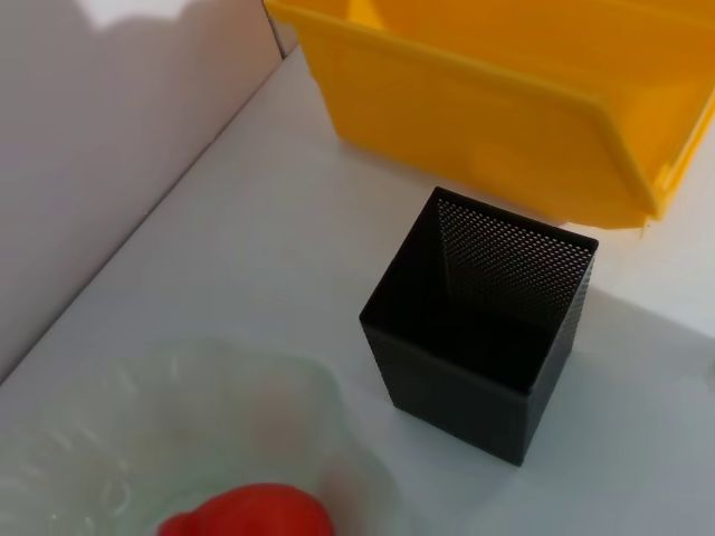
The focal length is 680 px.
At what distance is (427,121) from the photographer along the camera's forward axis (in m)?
0.375

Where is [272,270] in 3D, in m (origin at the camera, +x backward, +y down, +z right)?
(-0.417, 0.000, -0.048)

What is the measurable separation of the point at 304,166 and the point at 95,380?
0.185 meters

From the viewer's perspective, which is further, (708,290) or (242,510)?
(708,290)

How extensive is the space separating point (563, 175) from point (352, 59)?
0.126 metres

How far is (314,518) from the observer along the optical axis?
0.298m

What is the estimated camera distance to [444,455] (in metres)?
0.344

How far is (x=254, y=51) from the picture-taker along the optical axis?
1.569 ft

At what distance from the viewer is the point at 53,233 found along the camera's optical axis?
1.299 feet

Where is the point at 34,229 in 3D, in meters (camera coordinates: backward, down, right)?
(-0.384, -0.023, -0.176)

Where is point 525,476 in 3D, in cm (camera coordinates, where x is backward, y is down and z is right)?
(-33.2, 10.0, 8.5)

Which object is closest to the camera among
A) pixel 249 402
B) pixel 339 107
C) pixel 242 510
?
pixel 242 510

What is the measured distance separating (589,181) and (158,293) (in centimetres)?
26.0

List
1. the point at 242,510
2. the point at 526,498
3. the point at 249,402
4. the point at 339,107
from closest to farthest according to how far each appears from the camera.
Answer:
1. the point at 242,510
2. the point at 526,498
3. the point at 249,402
4. the point at 339,107

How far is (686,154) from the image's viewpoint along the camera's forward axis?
1.181 ft

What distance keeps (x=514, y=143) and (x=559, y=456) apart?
15.7cm

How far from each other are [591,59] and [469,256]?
0.602 ft

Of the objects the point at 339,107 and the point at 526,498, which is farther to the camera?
the point at 339,107

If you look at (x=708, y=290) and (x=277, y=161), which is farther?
(x=277, y=161)

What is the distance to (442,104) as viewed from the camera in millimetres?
352

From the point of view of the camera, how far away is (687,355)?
1.129ft

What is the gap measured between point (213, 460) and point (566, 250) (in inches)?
8.34

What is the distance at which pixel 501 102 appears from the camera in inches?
12.76
